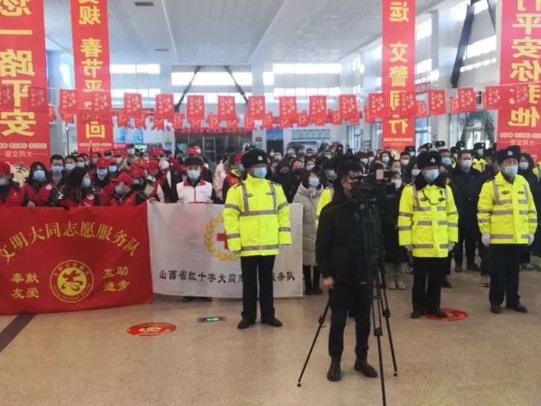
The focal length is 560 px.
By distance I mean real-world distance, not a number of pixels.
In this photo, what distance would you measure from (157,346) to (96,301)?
1413 millimetres

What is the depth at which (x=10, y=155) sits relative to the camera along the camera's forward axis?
7927 millimetres

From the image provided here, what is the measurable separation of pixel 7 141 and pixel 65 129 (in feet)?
83.3

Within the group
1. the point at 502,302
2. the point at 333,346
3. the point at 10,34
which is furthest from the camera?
the point at 10,34

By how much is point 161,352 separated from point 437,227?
8.91 feet

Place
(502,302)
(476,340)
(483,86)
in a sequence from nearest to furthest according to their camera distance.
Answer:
(476,340), (502,302), (483,86)

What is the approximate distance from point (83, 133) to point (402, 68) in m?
7.36

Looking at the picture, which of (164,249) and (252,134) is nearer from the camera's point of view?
(164,249)

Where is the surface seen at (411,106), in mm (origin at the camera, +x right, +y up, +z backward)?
(3008, 2060, -11886)

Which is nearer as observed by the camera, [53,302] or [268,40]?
[53,302]

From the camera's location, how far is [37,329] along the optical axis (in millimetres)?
5252

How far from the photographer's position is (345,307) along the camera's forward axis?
3.98m

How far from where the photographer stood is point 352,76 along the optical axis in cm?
3511

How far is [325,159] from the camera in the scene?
25.6 ft

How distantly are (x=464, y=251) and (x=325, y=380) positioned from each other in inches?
212

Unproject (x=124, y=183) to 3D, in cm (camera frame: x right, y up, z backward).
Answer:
(-167, 22, -642)

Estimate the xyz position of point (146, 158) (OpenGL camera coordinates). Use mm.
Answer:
(-3262, 1173, -14722)

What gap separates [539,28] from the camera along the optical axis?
27.8ft

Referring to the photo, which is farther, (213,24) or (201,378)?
(213,24)

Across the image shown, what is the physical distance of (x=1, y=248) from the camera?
5.70m

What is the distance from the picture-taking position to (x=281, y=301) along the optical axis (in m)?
6.13

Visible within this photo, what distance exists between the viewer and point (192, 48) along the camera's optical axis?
2945cm

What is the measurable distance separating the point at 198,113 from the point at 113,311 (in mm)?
15459
